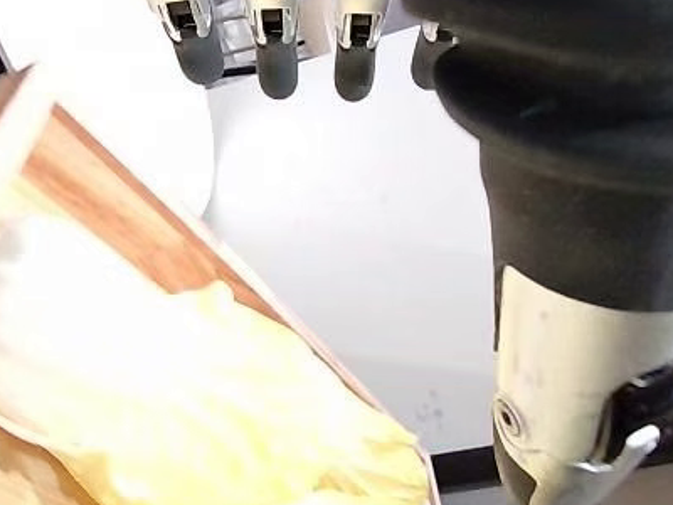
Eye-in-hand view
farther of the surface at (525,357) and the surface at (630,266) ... the surface at (525,357)
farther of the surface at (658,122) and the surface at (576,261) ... the surface at (576,261)
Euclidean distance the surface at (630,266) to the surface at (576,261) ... 0.7 cm
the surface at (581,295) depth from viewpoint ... 8.1 cm
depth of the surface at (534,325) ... 9.2 cm
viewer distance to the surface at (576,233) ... 7.3 cm
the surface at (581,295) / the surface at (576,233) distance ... 1.3 cm
